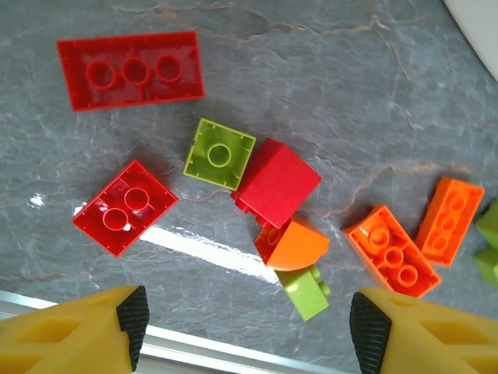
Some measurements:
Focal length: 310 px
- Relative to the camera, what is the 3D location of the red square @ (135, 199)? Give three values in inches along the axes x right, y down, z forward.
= (-2.4, 0.2, 6.6)
